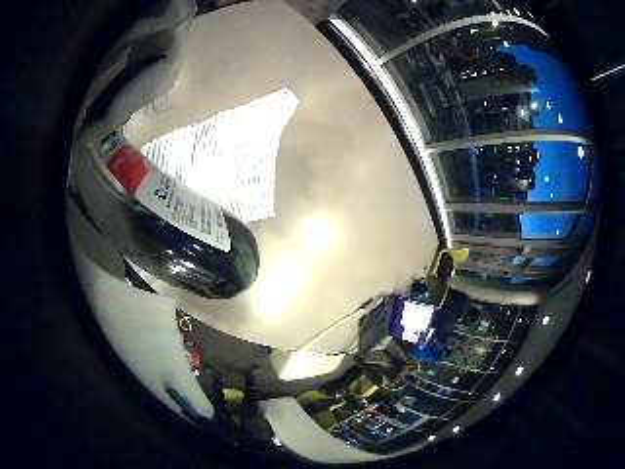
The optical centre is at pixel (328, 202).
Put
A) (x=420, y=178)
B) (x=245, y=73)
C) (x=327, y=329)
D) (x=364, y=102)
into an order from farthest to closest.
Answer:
(x=420, y=178) → (x=364, y=102) → (x=327, y=329) → (x=245, y=73)

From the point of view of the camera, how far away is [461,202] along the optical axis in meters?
2.146

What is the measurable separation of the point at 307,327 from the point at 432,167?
236.0 centimetres

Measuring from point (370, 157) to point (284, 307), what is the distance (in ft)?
1.875

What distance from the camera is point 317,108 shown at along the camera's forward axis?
0.407m

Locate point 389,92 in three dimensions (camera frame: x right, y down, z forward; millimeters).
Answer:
(610, -1071, 1278)

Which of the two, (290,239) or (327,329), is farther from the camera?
(327,329)

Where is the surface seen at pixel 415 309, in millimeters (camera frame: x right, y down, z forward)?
(423, 576, 555)

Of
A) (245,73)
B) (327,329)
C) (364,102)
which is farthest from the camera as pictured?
(364,102)

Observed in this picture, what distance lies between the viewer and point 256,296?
0.301m

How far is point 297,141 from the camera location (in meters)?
0.376

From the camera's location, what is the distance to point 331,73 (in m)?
0.432

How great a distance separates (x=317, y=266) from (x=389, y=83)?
1.839 metres

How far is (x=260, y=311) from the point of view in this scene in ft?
0.986

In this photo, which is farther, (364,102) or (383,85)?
(383,85)

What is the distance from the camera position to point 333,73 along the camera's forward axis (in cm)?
43.7

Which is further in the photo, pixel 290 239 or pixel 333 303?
pixel 333 303

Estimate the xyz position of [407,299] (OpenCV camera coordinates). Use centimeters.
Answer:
(39.1, 53.7, 60.2)

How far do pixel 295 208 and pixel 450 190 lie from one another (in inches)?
128.74

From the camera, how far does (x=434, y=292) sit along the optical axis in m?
0.937

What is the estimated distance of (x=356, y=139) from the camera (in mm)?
497

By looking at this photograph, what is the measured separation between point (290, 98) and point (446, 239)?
3383 mm

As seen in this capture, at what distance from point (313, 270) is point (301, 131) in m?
0.392
